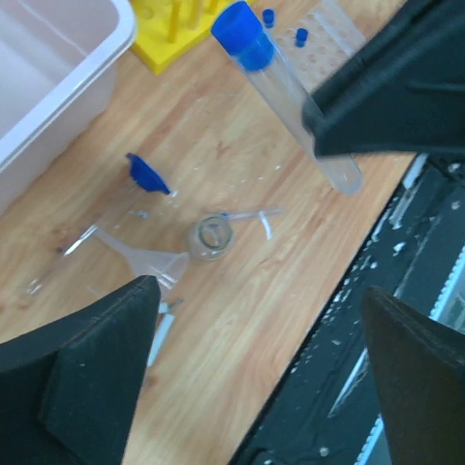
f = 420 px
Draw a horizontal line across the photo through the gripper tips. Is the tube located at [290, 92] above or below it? In the photo, the tube located at [290, 92] is above the gripper tips.
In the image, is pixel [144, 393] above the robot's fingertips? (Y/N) N.
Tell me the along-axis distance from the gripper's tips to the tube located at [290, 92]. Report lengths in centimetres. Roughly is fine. Close to 4 centimetres.
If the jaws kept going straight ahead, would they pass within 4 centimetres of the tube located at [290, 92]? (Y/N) N
